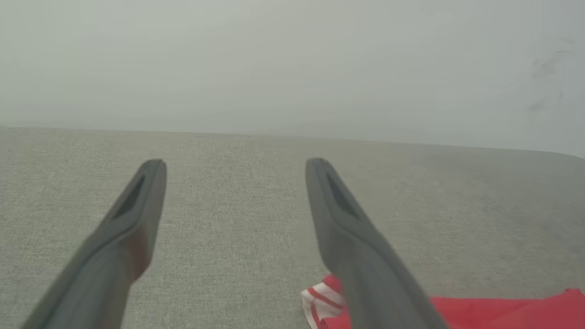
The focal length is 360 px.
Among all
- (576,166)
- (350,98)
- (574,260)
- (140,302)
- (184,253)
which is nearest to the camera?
(140,302)

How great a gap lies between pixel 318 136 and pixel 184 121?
0.272 meters

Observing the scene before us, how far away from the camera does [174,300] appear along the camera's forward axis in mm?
240

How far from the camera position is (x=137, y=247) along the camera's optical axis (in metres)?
0.080

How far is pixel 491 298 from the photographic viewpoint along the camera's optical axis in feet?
0.977

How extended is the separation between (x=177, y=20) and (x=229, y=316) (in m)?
0.499

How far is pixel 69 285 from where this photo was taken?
0.063m

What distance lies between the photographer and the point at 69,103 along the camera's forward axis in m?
0.600

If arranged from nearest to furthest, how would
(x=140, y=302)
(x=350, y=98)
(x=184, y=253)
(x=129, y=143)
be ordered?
(x=140, y=302)
(x=184, y=253)
(x=129, y=143)
(x=350, y=98)

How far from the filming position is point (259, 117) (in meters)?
0.697

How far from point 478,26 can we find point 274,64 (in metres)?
0.400

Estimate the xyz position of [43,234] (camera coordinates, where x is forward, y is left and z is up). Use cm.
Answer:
(26.3, 19.7, -5.6)

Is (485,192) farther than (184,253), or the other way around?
(485,192)

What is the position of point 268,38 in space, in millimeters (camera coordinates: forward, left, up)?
(620, 42, 224)

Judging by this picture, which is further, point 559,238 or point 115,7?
point 115,7

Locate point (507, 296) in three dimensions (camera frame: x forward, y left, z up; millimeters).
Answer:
(303, -169, -104)

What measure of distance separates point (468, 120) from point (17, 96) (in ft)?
2.981

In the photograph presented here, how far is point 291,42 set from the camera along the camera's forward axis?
63.3 cm

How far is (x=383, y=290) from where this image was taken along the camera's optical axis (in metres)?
0.067

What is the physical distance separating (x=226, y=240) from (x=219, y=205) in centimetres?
4.7

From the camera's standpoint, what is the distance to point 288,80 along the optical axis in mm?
669

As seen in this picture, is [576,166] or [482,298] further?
[576,166]

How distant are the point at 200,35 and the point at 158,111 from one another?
16.4cm
